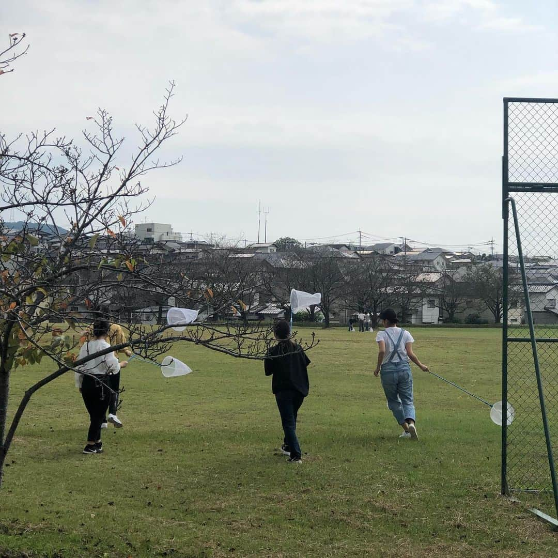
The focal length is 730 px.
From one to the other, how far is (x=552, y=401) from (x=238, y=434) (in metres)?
6.65

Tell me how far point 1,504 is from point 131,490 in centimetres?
119

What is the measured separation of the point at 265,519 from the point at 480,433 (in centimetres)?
484

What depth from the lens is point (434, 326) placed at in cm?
6297

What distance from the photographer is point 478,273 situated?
74312 millimetres

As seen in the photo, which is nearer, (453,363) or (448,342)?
(453,363)

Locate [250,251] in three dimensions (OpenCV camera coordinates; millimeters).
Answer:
(-2887, -2834, 74875)

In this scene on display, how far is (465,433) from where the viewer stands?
10.1 meters

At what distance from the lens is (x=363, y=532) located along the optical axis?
583 centimetres

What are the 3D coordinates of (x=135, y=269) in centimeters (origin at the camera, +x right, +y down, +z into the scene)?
(-97, -6, 493)

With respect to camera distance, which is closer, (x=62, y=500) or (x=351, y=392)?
(x=62, y=500)

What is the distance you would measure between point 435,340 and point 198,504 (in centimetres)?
3351

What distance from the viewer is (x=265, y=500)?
6.71 meters

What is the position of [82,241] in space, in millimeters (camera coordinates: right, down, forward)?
(-1444, -275, 5363)

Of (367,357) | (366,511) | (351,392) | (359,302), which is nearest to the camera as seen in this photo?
(366,511)

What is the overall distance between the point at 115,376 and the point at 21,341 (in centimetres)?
472

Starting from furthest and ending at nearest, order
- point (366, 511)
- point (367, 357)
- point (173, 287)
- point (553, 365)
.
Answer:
point (367, 357) > point (553, 365) > point (366, 511) > point (173, 287)

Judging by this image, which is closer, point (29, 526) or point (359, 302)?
point (29, 526)

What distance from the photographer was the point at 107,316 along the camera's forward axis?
522 centimetres

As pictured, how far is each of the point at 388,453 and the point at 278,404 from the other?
4.80 ft

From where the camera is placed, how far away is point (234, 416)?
11.9 metres

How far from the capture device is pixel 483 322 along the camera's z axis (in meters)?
69.8

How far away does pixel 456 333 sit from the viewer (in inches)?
1913
